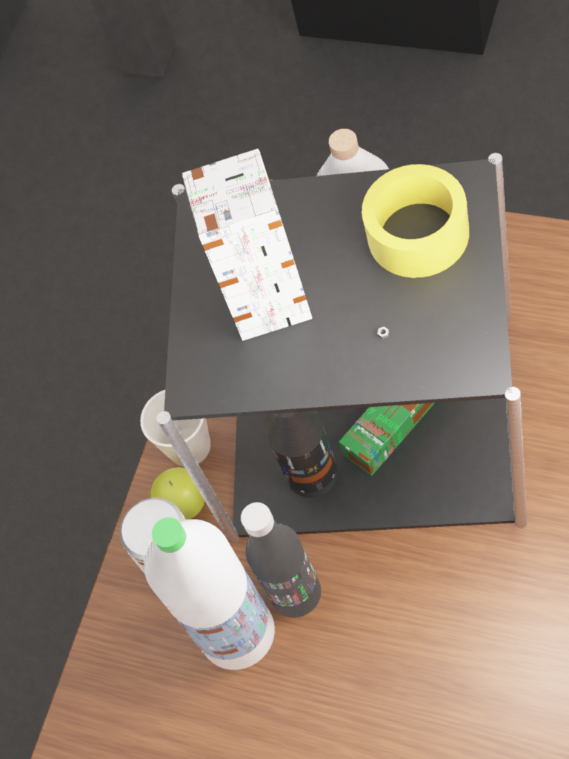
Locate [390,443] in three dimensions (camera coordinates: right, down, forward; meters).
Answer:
(0.124, 0.075, 1.554)

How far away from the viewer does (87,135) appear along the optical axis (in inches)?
110.73

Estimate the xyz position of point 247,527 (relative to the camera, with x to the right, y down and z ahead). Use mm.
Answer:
(-37, 147, 1318)

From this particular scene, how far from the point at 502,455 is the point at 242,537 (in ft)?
1.047

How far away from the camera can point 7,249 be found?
2.708m

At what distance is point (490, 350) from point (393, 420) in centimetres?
30.9

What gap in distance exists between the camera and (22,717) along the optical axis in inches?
88.01

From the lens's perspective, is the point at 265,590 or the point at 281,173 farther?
the point at 281,173

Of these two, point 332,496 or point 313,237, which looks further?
point 332,496

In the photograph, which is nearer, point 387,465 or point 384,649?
point 384,649

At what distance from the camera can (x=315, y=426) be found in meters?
1.450

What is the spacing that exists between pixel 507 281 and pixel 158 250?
120.4 cm

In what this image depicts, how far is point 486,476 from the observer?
1.538m

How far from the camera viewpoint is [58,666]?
2266mm

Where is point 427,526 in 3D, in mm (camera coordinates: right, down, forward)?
(165, 169, 1527)

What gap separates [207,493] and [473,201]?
1.374ft

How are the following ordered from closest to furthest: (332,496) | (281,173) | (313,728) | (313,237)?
1. (313,237)
2. (313,728)
3. (332,496)
4. (281,173)

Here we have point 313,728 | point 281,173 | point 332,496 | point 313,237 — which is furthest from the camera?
point 281,173

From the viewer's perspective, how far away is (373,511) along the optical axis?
5.062 feet

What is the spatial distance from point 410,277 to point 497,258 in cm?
8.7

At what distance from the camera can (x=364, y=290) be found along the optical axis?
1.315 metres

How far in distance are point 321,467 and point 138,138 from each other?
1.451m

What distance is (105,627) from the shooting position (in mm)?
1544
